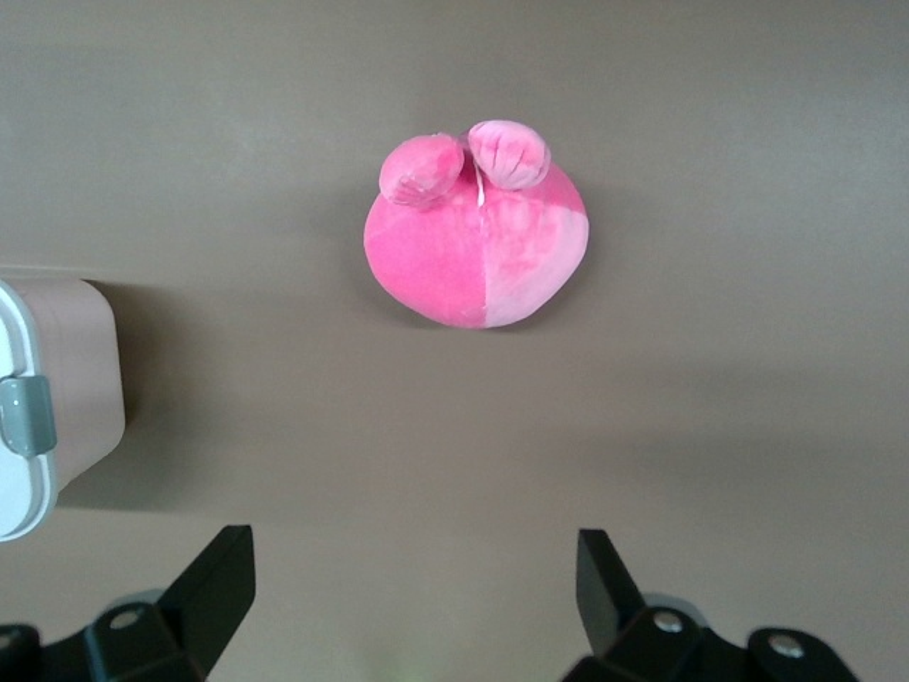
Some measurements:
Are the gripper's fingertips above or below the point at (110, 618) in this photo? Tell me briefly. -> In the photo, the gripper's fingertips are above the point at (110, 618).
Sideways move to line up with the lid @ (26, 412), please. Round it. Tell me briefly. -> 33 cm left to line up with the lid @ (26, 412).
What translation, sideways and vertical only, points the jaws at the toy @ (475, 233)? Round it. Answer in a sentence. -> The offset is 3 cm right and 11 cm up.
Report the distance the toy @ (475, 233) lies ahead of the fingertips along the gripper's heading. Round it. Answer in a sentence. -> That'd be 24 cm.
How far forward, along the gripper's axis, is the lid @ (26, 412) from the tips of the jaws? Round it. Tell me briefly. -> 27 cm or so.
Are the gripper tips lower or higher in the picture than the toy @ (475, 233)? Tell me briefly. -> In the picture, the gripper tips appear lower than the toy @ (475, 233).
